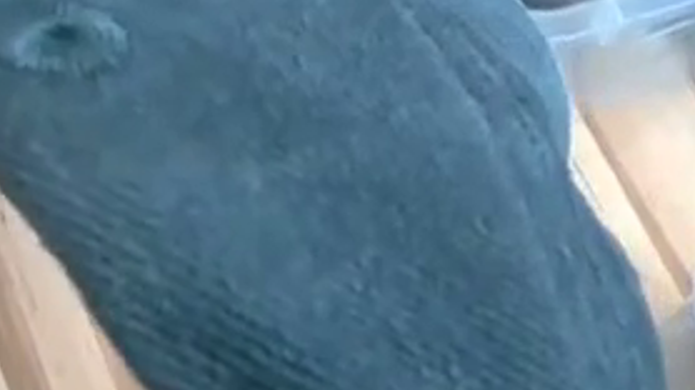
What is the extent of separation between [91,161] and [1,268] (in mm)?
353

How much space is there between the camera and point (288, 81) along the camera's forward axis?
8.3cm

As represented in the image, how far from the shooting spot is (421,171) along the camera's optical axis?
7.7 centimetres

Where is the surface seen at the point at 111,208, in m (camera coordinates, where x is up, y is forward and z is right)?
(-0.001, 0.072, -0.020)

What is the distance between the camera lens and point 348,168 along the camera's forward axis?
7.7 centimetres

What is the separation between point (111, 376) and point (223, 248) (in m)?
0.334

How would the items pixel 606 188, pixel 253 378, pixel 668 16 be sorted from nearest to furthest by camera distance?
pixel 253 378 → pixel 668 16 → pixel 606 188

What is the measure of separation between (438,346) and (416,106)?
1.02 inches

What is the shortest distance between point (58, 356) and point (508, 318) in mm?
352

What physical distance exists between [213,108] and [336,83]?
0.012 metres

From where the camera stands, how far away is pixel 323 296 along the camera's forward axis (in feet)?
0.227

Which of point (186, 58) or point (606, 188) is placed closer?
point (186, 58)

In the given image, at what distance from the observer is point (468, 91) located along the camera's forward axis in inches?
3.38

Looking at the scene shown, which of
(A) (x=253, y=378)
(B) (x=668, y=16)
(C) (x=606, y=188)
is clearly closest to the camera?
(A) (x=253, y=378)

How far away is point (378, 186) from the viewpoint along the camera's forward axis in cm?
7.6

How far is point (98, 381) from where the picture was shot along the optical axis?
1.242ft

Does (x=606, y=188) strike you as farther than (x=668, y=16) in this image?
Yes

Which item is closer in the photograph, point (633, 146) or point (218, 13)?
point (218, 13)

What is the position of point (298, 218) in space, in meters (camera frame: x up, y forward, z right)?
(-0.002, 0.074, -0.004)

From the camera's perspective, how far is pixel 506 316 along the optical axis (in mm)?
70

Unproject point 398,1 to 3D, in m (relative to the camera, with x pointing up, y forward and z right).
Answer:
(0.021, 0.092, 0.006)

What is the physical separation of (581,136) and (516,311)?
1.209ft

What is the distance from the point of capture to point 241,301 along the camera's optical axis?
0.068 metres
